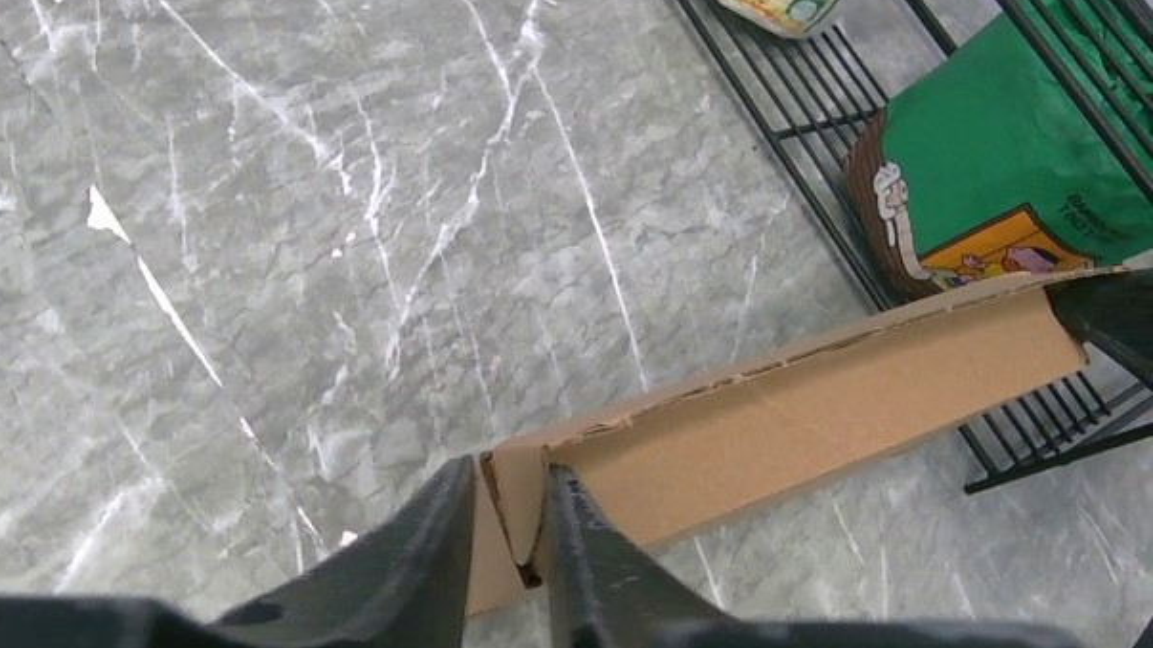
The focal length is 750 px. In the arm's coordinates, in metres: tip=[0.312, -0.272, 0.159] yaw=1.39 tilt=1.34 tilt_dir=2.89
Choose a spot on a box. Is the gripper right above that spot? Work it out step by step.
Box: at (708, 448)
Where the gripper would land: (485, 508)
Error right in the image ~ 0.054 m
Error up in the image ~ 0.020 m
Image right, in the arm's axes = (cos(yaw), sin(yaw)) = (cos(1.39), sin(1.39)) = (0.180, 0.984)
Image up, in the arm's axes = (-sin(yaw), cos(yaw)) = (-0.984, 0.180)
Move = error right * image right + error up * image up = 0.054 * (0.180, 0.984) + 0.020 * (-0.984, 0.180) = (-0.010, 0.057) m
New position = tip + move = (0.312, -0.272) + (-0.010, 0.057) = (0.302, -0.215) m
Distance to move = sqrt((-0.010)**2 + 0.057**2) = 0.058 m
Lined up (within 0.02 m)? 0.058 >= 0.02, so no
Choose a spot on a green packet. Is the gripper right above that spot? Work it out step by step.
Green packet: at (981, 176)
Where the gripper would land: (485, 508)
Error right in the image ~ 0.221 m
Error up in the image ~ 0.180 m
Image right, in the arm's axes = (cos(yaw), sin(yaw)) = (cos(1.39), sin(1.39)) = (0.180, 0.984)
Image up, in the arm's axes = (-sin(yaw), cos(yaw)) = (-0.984, 0.180)
Move = error right * image right + error up * image up = 0.221 * (0.180, 0.984) + 0.180 * (-0.984, 0.180) = (-0.137, 0.250) m
New position = tip + move = (0.312, -0.272) + (-0.137, 0.250) = (0.175, -0.022) m
Distance to move = sqrt((-0.137)**2 + 0.250**2) = 0.285 m
Lined up (within 0.02 m)? 0.285 >= 0.02, so no
